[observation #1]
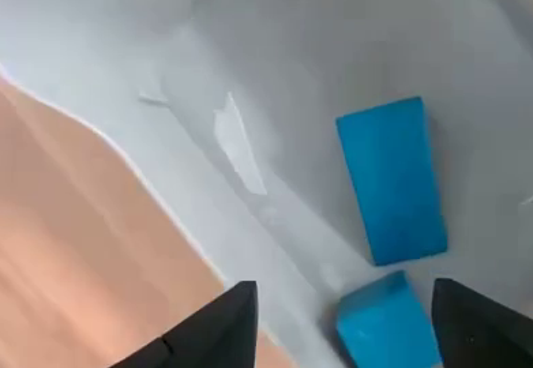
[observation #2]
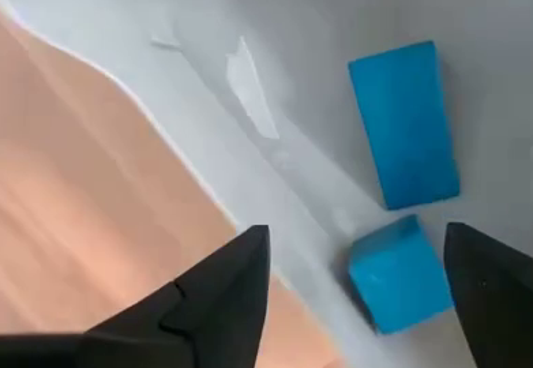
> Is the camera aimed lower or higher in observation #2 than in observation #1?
Lower.
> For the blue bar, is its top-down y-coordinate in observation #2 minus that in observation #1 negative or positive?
Negative.
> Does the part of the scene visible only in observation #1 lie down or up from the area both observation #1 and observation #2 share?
Up.
